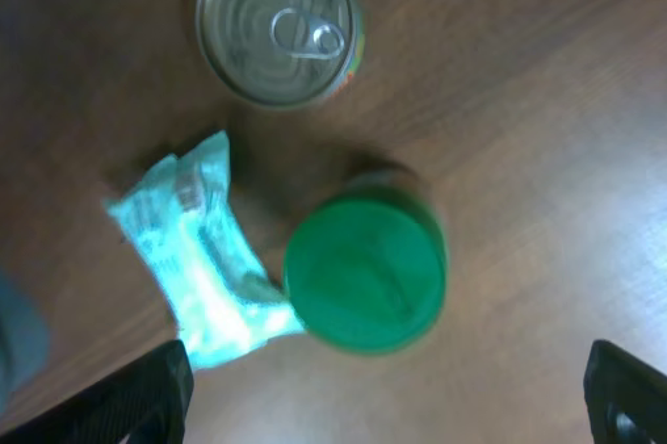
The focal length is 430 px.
if the hand moves 130 millimeters straight ahead, does it still fall short of the container @ <365, 252>
Answer yes or no.

No

left shift needed to align gripper with the tin can @ <279, 17>? Answer yes or no.

Yes

Homework: in the wrist camera image, how far above or below the gripper axis is the tin can @ <279, 17> (millimeters)? A rough figure will do.

69 millimeters up

